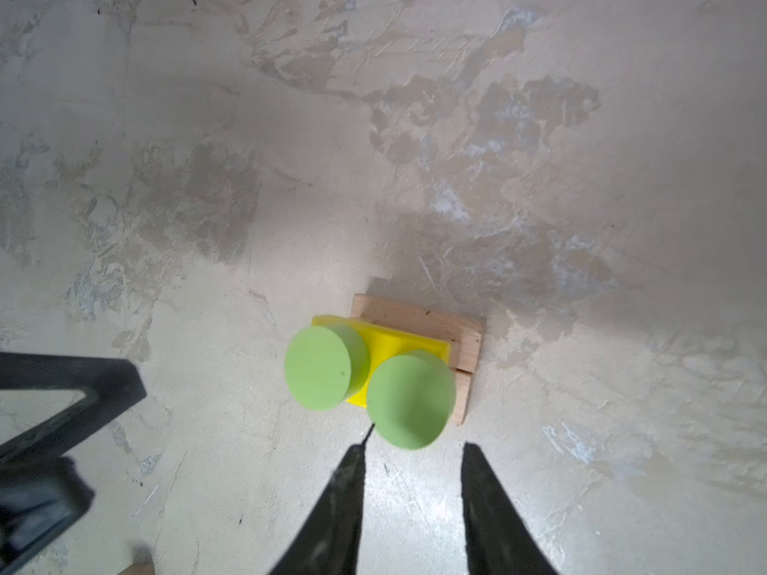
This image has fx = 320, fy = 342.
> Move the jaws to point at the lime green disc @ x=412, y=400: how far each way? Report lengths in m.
right 0.001 metres, up 0.005 metres
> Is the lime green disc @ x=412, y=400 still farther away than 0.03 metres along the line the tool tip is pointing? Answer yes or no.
no
